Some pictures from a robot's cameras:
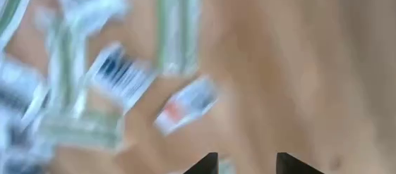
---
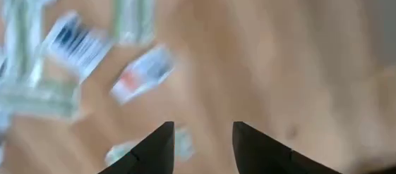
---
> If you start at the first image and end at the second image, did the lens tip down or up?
down
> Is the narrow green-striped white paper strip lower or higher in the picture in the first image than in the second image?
lower
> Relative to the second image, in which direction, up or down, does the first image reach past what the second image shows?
up
